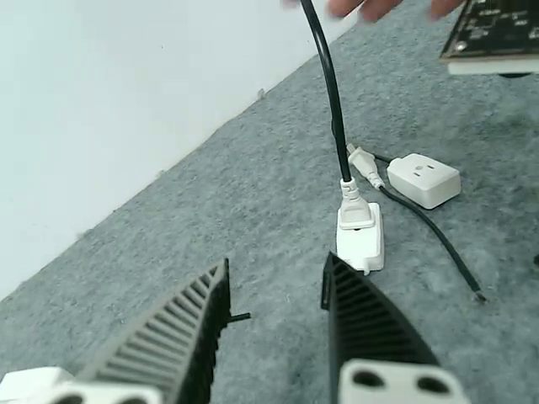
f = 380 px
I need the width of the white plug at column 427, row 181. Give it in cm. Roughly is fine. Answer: Looks like 4 centimetres.
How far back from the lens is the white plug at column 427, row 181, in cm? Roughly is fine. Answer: 27 centimetres or so.
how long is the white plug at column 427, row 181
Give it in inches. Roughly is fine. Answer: It's 2 inches long.
